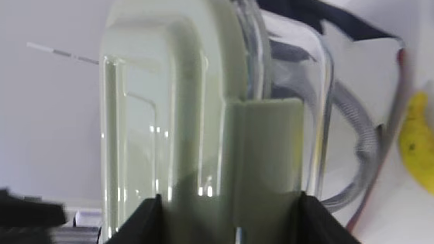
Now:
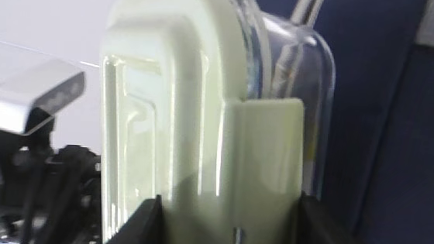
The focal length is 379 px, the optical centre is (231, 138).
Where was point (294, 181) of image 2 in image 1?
moved
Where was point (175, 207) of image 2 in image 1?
moved
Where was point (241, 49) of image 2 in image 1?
moved
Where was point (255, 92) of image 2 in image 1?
moved
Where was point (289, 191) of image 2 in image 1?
moved
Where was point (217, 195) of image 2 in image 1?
moved
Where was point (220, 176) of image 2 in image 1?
moved
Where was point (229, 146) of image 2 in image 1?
moved
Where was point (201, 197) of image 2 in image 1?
moved
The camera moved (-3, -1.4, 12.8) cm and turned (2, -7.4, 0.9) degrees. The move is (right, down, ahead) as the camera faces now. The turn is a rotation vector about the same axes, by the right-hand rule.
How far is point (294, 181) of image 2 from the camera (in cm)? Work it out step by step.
In image 1: it moved, so can't triangulate
Estimated depth ≈ 11.0 cm
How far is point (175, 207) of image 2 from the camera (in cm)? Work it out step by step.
In image 1: it moved, so can't triangulate
Estimated depth ≈ 10.9 cm
